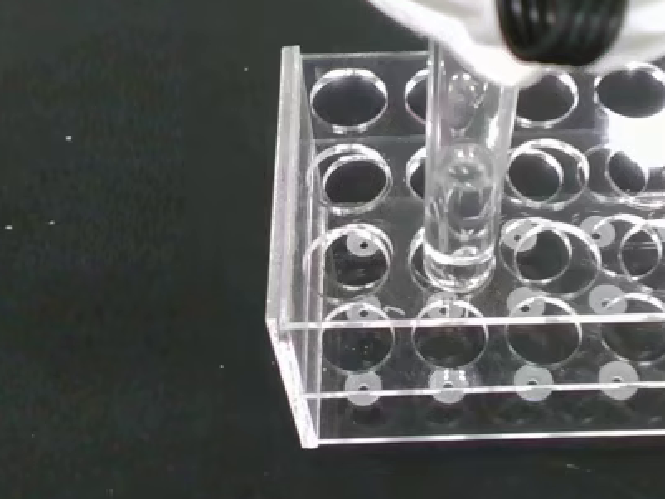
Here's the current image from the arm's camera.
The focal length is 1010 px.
What's the z-distance of pixel (x=332, y=295) from the camera in mm? Return JSON.
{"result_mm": 249}

Please report the distance between the lens and pixel (x=267, y=145). (in mm) Return JSON.
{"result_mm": 338}

How far are pixel (x=267, y=145) and the test tube seen at (x=458, y=183) from each other in mm? Return JSON.
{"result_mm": 147}

